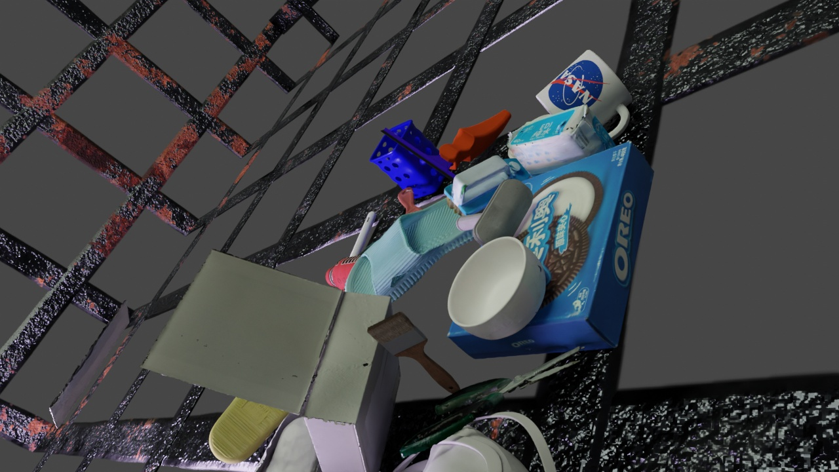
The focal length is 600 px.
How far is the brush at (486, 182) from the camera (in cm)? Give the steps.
Edge pixels: (453, 203), (516, 159)
True size across the view ≈ 10.6 cm
Size in the image = sqrt((516 - 453)^2 + (203 - 159)^2) = 77 px
Depth = focal length * true size / size in the image = 600 * 10.6 / 77 = 82.6 cm
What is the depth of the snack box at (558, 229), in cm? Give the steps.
Edge pixels: (599, 152), (599, 350)
True size across the view ≈ 22.5 cm
Size in the image = 350 - 152 = 198 px
Depth = focal length * true size / size in the image = 600 * 22.5 / 198 = 68.2 cm
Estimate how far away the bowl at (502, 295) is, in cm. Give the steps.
Edge pixels: (528, 248), (467, 332)
True size across the view ≈ 10.5 cm
Size in the image = sqrt((528 - 467)^2 + (332 - 248)^2) = 104 px
Depth = focal length * true size / size in the image = 600 * 10.5 / 104 = 60.6 cm
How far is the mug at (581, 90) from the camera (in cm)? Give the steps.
Edge pixels: (561, 72), (618, 135)
True size across the view ≈ 11.5 cm
Size in the image = sqrt((618 - 561)^2 + (135 - 72)^2) = 85 px
Depth = focal length * true size / size in the image = 600 * 11.5 / 85 = 81.2 cm
